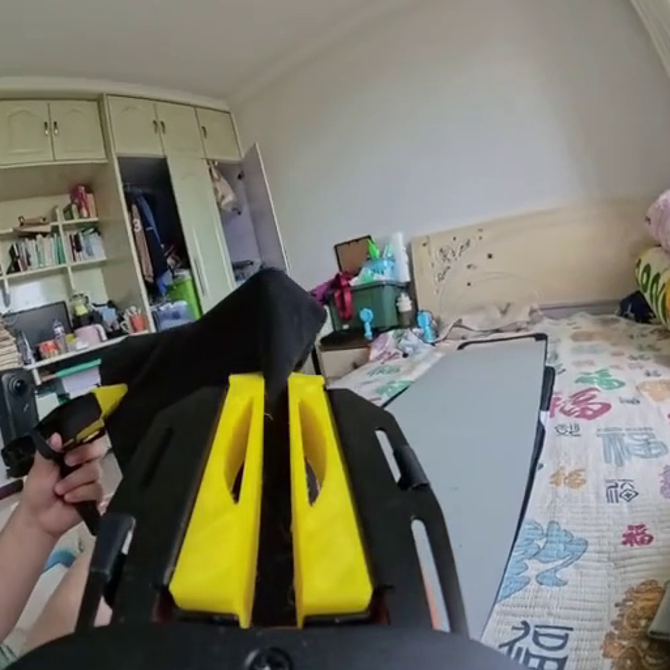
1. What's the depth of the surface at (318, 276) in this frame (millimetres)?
4258 millimetres from the camera.
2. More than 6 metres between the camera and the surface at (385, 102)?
Nope.
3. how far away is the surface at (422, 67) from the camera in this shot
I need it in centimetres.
320.8 centimetres, roughly.
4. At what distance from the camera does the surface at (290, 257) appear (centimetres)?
It's roughly 442.1 centimetres from the lens.
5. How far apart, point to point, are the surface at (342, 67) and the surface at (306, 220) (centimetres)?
~182.8 centimetres
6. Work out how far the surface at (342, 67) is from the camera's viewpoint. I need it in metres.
Roughly 3.617 metres.
